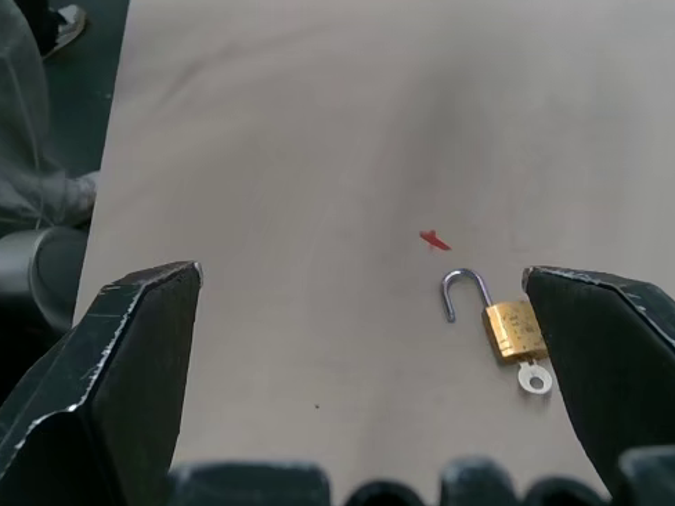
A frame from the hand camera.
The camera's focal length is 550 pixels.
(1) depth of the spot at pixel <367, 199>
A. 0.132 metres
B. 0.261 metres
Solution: B.
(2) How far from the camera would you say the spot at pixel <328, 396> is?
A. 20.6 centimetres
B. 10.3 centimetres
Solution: A.
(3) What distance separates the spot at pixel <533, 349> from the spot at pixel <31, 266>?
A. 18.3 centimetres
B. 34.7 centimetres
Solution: B.
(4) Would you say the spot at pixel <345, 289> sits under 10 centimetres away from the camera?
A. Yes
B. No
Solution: B.
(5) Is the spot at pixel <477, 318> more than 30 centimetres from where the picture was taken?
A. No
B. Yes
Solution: A.
